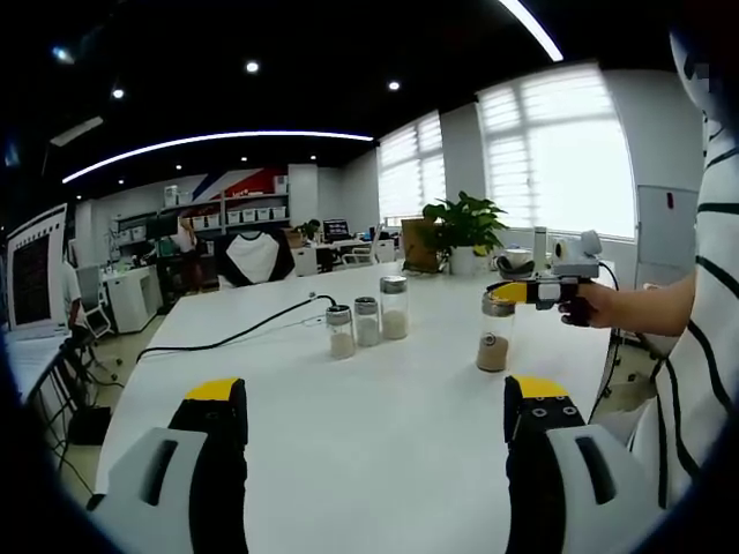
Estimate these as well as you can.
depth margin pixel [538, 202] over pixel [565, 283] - 170.9 centimetres
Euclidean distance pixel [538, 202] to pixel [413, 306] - 216.0 centimetres
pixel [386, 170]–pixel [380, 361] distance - 421.3 centimetres
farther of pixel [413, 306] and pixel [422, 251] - pixel [422, 251]
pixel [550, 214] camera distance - 189.3 centimetres
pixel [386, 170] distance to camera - 409.5 centimetres
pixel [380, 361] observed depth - 40.0 centimetres
